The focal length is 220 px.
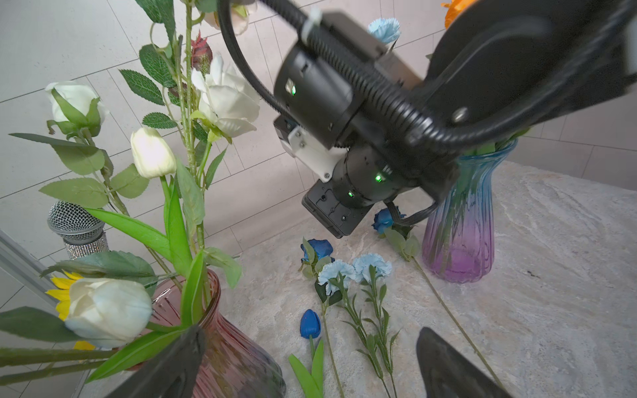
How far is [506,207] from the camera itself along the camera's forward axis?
0.461m

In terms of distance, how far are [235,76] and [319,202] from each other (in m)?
0.133

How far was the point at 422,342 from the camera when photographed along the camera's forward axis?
3.55 inches

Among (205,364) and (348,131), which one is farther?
(205,364)

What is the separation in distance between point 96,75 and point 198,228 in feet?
1.494

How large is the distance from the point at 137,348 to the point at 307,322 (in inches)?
10.06

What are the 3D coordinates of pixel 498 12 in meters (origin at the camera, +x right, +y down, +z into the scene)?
(0.079, -0.076, 0.094)

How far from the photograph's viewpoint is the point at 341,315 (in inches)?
14.97

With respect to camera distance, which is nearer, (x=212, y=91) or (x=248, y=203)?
(x=212, y=91)

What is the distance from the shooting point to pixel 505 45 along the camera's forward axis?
9.1 cm

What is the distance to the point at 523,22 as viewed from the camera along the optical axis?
8.9cm

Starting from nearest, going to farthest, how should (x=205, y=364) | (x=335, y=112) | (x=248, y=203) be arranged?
(x=335, y=112) → (x=205, y=364) → (x=248, y=203)

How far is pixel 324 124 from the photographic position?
0.446 feet

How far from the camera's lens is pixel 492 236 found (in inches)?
13.45

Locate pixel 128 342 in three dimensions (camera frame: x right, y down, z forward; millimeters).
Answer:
(-116, 82, 141)

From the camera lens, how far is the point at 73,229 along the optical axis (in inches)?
10.37

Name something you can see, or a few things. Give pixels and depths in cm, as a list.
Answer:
- tulip bud (311, 324): 36.6 cm

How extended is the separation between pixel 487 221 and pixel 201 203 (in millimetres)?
383
